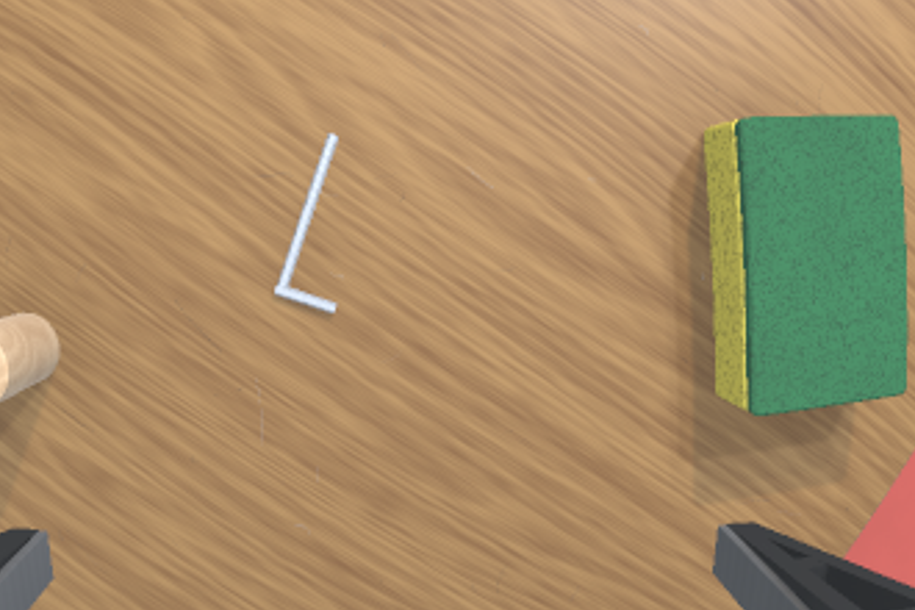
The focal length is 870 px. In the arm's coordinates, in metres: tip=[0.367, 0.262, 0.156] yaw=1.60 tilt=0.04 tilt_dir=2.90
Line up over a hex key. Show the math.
Hex key: pixel (300, 234)
Where the gripper would land: (376, 359)
Offset right in the image ≈ -0.026 m
Offset up in the image ≈ 0.044 m
Image right, in the arm's axes = (cos(yaw), sin(yaw)) = (cos(1.60), sin(1.60)) = (-0.029, 1.000)
Image up, in the arm's axes = (-sin(yaw), cos(yaw)) = (-1.000, -0.029)
Move = offset right × image right + offset up × image up = -0.026 × (-0.029, 1.000) + 0.044 × (-1.000, -0.029) = (-0.043, -0.027) m
Target = tip + move = (0.367, 0.262) + (-0.043, -0.027) = (0.324, 0.235) m
Distance to move = √((-0.043)² + (-0.027)²) = 0.051 m
Lined up before the move (within 0.02 m)? 0.051 ≥ 0.02, so no
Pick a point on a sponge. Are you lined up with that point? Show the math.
Sponge: pixel (808, 262)
Where the gripper would land: (376, 359)
Offset right in the image ≈ 0.146 m
Offset up in the image ≈ 0.036 m
Image right, in the arm's axes = (cos(yaw), sin(yaw)) = (cos(1.60), sin(1.60)) = (-0.029, 1.000)
Image up, in the arm's axes = (-sin(yaw), cos(yaw)) = (-1.000, -0.029)
Move = offset right × image right + offset up × image up = 0.146 × (-0.029, 1.000) + 0.036 × (-1.000, -0.029) = (-0.040, 0.145) m
Target = tip + move = (0.367, 0.262) + (-0.040, 0.145) = (0.327, 0.407) m
Distance to move = √((-0.040)² + 0.145²) = 0.150 m
Lined up (within 0.02 m)? 0.150 ≥ 0.02, so no
